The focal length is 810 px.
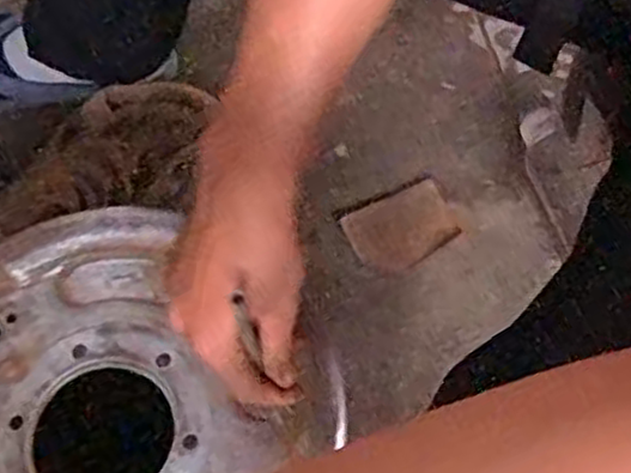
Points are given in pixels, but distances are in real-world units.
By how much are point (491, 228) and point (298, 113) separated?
1.431ft

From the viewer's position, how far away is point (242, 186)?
0.39 metres

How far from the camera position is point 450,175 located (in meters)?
0.80

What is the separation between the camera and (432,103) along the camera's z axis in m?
0.82

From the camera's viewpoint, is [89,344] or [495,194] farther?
[495,194]

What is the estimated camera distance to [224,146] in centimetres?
39.2

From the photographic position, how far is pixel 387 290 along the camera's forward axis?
76.1 cm

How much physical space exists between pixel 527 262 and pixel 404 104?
210mm

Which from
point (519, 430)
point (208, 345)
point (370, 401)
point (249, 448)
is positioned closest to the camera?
point (519, 430)

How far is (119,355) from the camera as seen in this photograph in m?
0.56

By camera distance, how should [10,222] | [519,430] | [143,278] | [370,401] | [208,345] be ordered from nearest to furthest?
[519,430] < [208,345] < [143,278] < [370,401] < [10,222]

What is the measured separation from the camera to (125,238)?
576 millimetres

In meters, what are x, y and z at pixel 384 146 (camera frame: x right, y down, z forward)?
(0.072, -0.091, 0.811)

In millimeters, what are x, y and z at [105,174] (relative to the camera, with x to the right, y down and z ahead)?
(-197, -60, 803)

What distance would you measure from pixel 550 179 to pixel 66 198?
469 mm

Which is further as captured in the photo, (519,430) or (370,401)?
(370,401)

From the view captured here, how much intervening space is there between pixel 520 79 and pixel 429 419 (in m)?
0.69

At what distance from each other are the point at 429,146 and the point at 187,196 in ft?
0.80

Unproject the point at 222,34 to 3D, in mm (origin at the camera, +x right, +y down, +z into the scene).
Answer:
(-90, -201, 811)

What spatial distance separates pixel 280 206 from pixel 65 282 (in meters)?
0.24

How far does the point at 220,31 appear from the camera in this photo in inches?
31.87

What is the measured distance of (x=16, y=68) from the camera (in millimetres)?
810

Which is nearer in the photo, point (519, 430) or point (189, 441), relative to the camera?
point (519, 430)
